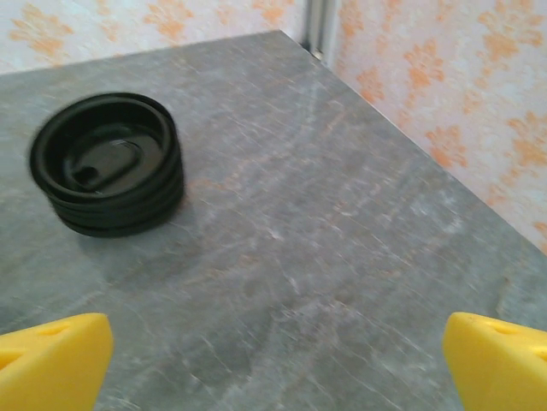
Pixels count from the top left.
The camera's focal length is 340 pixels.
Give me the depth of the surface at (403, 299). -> Roughly 20.9 cm.
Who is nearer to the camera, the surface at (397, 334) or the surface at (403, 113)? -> The surface at (397, 334), it seems.
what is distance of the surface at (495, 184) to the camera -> It's about 31.8 cm away.
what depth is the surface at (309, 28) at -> I'd estimate 48.5 cm.
